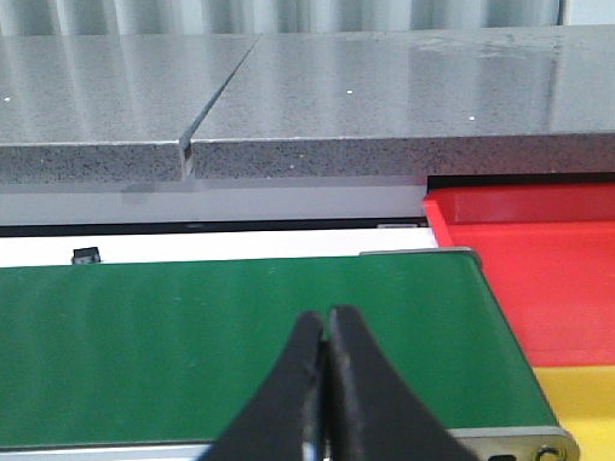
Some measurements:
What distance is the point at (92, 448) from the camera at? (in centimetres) about 26.0 centimetres
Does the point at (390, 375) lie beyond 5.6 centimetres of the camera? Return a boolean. true
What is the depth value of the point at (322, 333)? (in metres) about 0.102 metres
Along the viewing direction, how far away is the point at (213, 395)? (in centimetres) about 28.4 centimetres
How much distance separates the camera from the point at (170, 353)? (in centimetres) about 31.0 centimetres
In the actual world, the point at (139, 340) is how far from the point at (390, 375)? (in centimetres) about 25.6 centimetres
